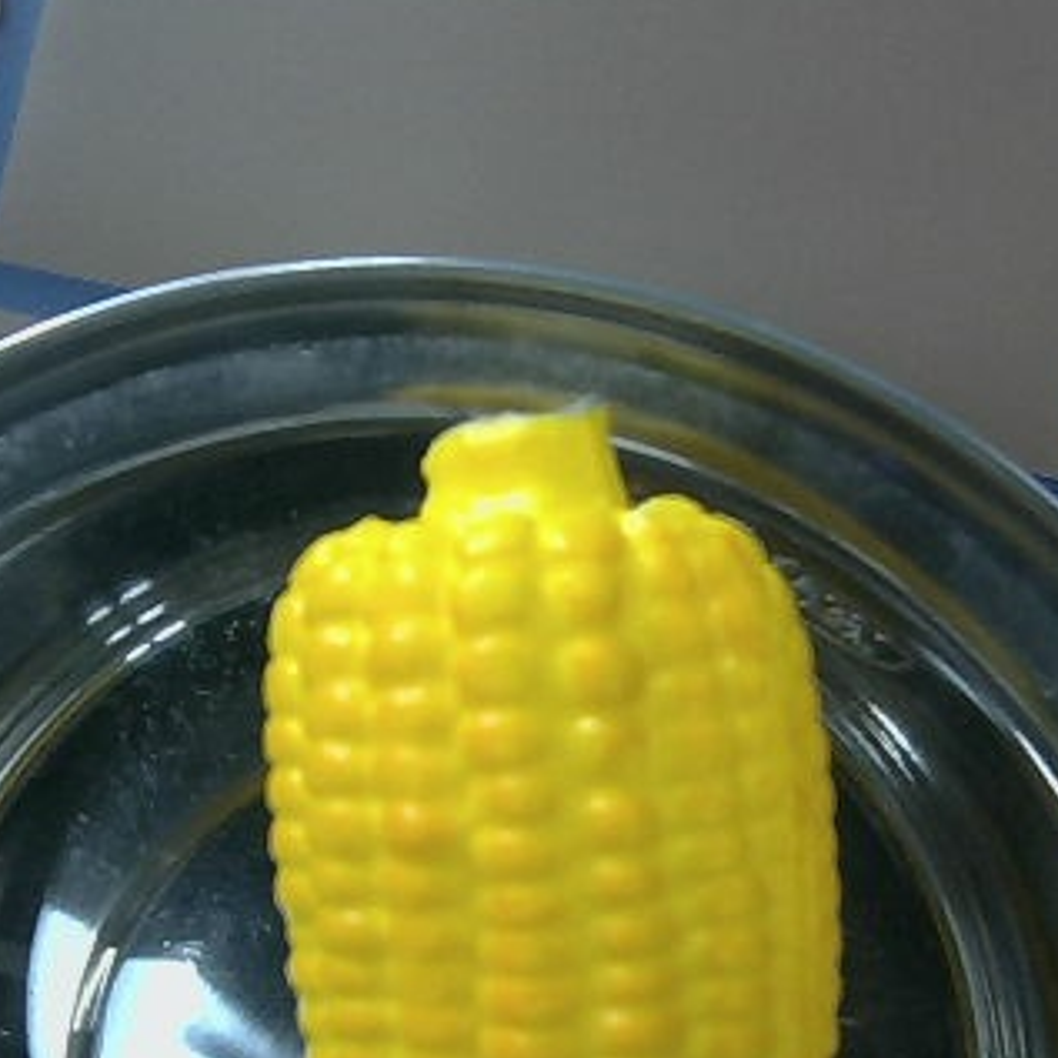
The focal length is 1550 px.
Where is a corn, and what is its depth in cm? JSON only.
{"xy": [549, 792], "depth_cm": 12.9}
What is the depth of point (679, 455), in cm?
21.1
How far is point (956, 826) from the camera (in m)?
0.244
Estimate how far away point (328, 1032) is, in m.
0.141
